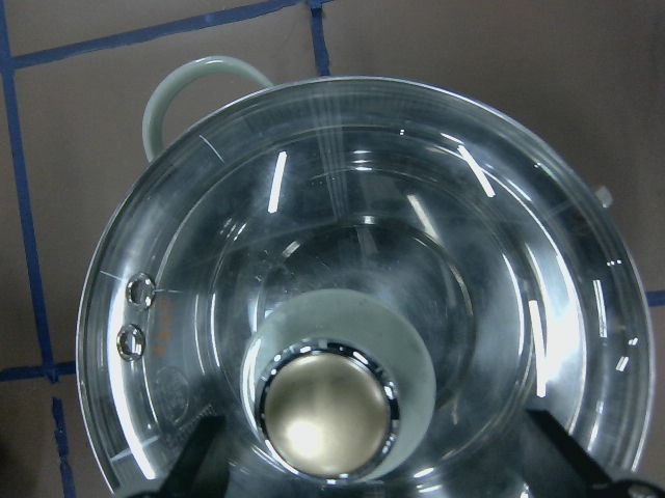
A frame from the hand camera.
Along the viewing direction, how far away is pixel (192,199)?
0.227 m
Depth to pixel (235,43), please.
0.346 m
Pixel (644,299) further away than pixel (444,84)?
no
Determine whether pixel (257,410) is positioned farther from the camera than pixel (158,248).
no
Camera distance of pixel (398,313)?
0.168 m
